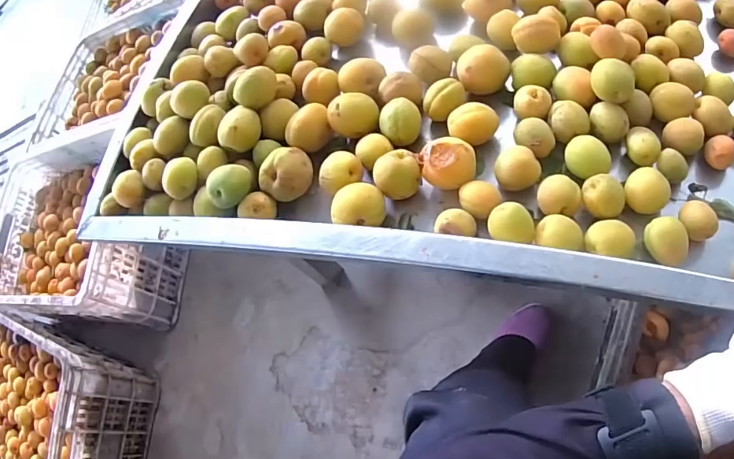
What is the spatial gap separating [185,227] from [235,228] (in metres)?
0.060

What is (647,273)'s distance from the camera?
0.996ft

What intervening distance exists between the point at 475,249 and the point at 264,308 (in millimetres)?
628

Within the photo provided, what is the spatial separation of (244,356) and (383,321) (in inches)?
11.21

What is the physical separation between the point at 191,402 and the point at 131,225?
0.544 metres

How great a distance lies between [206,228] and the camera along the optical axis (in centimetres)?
43.9

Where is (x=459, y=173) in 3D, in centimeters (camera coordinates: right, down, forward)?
(7.4, -4.7, 39.7)

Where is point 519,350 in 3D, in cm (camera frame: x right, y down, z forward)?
(17.7, 14.0, 53.3)

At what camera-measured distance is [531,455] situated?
0.764 ft

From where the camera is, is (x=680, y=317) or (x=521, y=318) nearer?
(x=680, y=317)

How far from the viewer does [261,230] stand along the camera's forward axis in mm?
417

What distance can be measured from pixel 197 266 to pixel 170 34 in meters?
0.540

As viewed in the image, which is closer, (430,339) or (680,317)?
(680,317)

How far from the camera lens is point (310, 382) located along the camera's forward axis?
821 millimetres

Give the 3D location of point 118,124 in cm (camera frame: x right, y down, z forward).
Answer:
(-32.0, -14.8, 55.5)

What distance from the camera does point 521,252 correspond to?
0.339 m

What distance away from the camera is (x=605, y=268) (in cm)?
31.4

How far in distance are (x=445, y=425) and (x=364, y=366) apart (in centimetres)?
50.4

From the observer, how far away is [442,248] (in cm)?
35.9

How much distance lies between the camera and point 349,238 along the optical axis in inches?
15.29
